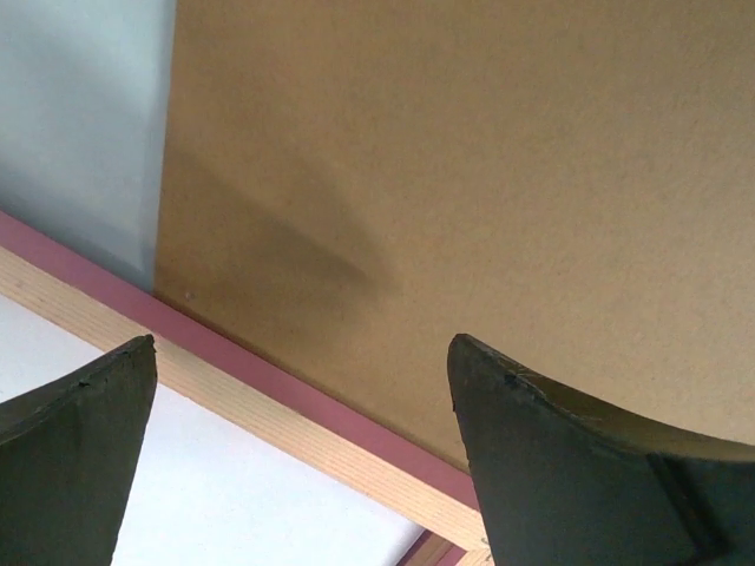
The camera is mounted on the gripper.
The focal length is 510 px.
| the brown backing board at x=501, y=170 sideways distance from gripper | 6.3 centimeters to the right |
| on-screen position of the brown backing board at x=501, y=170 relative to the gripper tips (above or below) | above |
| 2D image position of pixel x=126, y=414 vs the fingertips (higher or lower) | lower |
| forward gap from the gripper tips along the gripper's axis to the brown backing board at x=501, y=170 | 4.7 centimeters |
